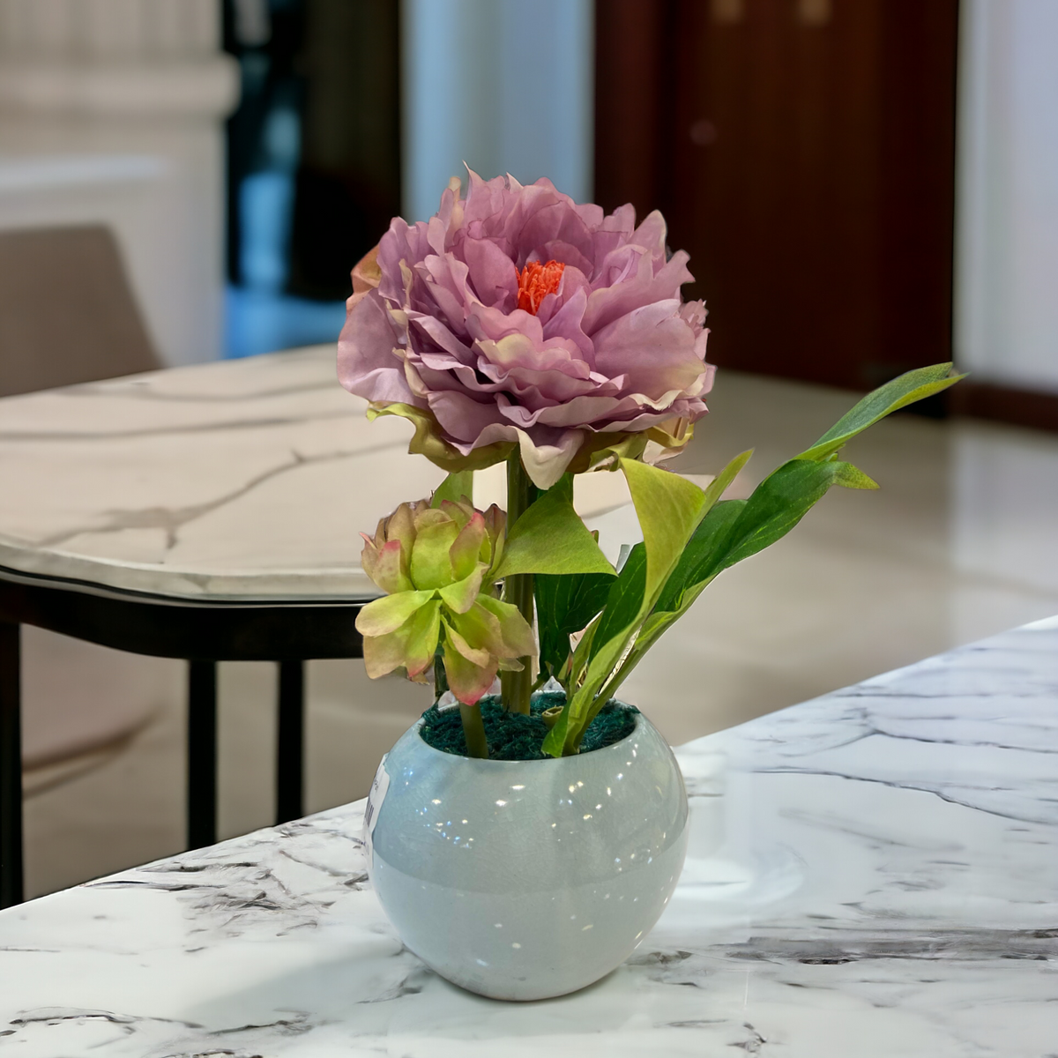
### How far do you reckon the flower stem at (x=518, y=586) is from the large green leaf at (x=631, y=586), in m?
0.044 m

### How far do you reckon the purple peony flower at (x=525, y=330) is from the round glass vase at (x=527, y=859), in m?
0.196 m

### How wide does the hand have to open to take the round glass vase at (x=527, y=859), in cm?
11.8 cm

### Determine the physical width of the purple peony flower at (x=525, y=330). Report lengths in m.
0.125 m

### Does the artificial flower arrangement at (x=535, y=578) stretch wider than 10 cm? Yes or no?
yes

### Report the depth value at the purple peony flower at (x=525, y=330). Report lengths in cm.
72.3 cm

